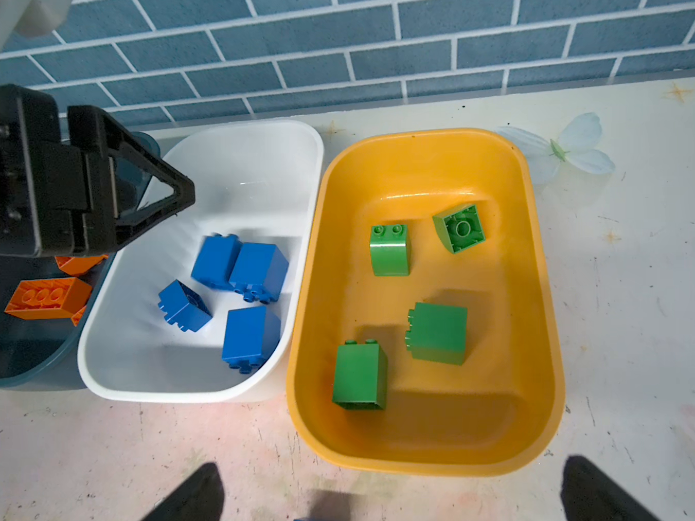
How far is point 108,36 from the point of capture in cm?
46.4

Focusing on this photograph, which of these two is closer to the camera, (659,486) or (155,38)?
(659,486)

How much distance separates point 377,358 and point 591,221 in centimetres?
22.7

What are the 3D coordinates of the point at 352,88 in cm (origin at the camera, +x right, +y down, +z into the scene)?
(1.0, -20.9, 46.6)

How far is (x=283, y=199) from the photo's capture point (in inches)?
15.35

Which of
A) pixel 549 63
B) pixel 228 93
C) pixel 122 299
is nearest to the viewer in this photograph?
pixel 122 299

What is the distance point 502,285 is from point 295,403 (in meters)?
0.18

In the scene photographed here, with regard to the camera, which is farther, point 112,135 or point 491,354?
point 491,354

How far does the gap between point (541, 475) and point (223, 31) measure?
51.7cm

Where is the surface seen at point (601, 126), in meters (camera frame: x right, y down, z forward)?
(0.266, -0.131, 0.341)

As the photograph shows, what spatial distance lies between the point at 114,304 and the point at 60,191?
0.507ft

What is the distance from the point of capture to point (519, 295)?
0.840ft

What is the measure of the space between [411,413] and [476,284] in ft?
0.37

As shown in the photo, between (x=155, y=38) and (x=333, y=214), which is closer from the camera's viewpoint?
(x=333, y=214)

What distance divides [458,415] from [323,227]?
16.8cm

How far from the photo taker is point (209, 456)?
27.8 cm

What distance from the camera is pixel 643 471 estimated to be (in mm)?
199

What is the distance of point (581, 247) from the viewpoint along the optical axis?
284 mm

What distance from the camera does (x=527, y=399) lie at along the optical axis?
22.8 cm

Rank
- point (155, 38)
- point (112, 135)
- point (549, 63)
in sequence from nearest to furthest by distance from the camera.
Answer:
1. point (112, 135)
2. point (549, 63)
3. point (155, 38)

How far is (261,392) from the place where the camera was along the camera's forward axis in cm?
25.0

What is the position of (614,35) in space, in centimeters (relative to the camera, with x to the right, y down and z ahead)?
(29.5, -23.3, 36.2)

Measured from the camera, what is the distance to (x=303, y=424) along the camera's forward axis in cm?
20.6
